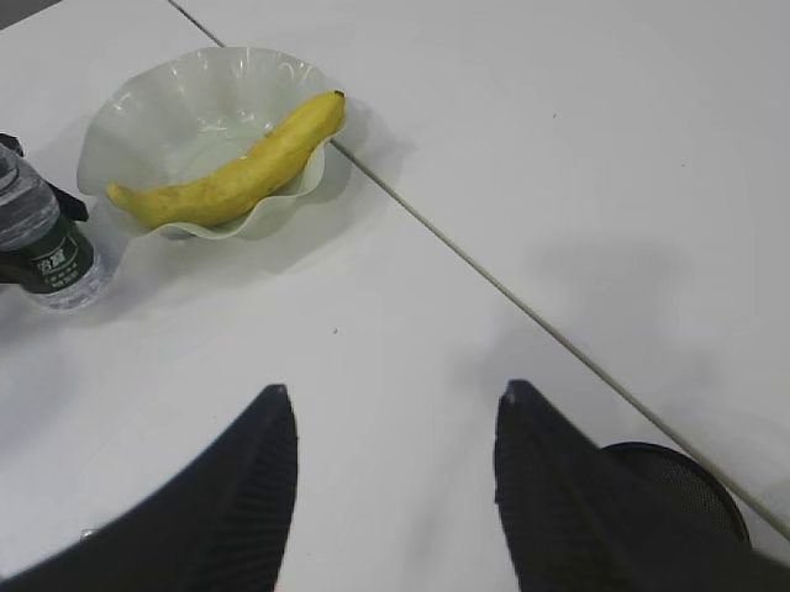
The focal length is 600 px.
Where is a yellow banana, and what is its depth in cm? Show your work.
Position in the image: (212, 200)
Edge pixels: (135, 216), (334, 131)
Apparent size = √((334 - 135)² + (216 - 131)²) = 216 px
Real size ≈ 16.8 cm
Distance from the camera = focal length × real size / apparent size = 600 × 16.8 / 216 = 46.7 cm
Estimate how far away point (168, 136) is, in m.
0.564
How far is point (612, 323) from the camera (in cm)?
43.5
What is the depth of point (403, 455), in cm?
39.6
